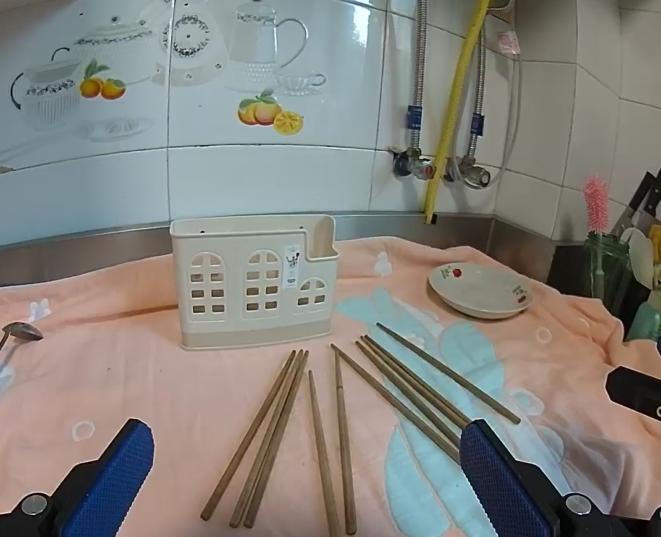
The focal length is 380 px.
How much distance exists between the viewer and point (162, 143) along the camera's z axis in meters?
0.47

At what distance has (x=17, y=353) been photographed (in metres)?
0.34

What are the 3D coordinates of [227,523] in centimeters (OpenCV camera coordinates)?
(-7.3, 18.0, 22.0)

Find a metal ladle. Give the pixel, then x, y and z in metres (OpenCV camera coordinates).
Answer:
(23, 330), at (-0.380, 0.065, 0.354)

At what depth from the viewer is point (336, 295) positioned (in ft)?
1.93

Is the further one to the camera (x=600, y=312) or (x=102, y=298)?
(x=600, y=312)

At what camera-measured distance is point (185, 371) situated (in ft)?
1.25

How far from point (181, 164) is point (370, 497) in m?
0.47

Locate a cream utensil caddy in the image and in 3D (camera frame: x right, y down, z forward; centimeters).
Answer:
(254, 282), at (-8.3, 1.4, 41.3)

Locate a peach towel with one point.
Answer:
(117,380)

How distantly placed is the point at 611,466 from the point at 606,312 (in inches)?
12.80

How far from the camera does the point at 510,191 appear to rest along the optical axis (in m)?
0.73

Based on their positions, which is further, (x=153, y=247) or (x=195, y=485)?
(x=153, y=247)

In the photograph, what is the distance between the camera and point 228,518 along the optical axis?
224 millimetres

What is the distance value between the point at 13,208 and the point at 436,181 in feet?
2.27

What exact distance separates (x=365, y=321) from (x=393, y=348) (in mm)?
71

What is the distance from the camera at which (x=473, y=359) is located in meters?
0.46

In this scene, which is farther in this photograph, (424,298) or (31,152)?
(424,298)

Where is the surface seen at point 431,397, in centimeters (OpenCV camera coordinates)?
(10.8, 13.2, 37.4)

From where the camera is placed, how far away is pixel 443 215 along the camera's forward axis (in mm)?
701

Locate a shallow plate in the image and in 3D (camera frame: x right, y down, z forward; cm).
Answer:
(478, 290), at (26.3, 3.4, 64.1)
